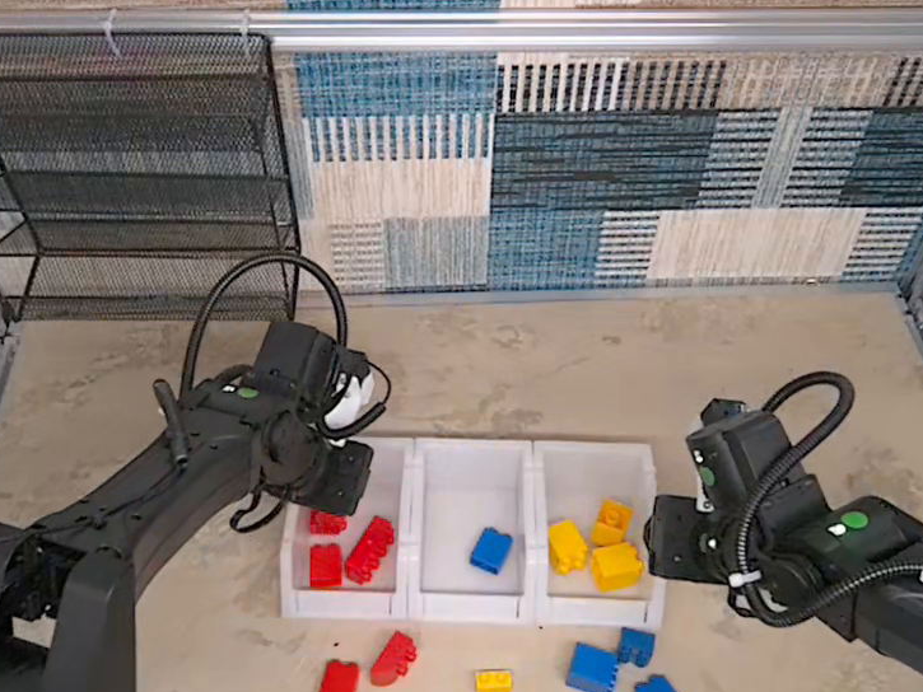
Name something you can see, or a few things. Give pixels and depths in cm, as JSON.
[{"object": "red lego brick upright", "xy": [339, 683], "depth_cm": 92.2}, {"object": "blue lego brick", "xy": [634, 645], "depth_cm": 90.9}, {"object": "blue lego in bin", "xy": [490, 551], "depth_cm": 99.5}, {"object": "red curved lego brick", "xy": [396, 657], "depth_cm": 90.4}, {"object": "blue lego brick open", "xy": [591, 669], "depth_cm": 89.9}]
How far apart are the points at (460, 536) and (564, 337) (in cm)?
31.8
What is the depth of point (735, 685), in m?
0.909
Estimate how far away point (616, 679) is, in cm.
90.0
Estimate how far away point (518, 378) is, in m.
1.158
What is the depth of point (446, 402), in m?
1.133
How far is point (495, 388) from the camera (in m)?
1.136
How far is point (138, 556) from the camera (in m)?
0.546
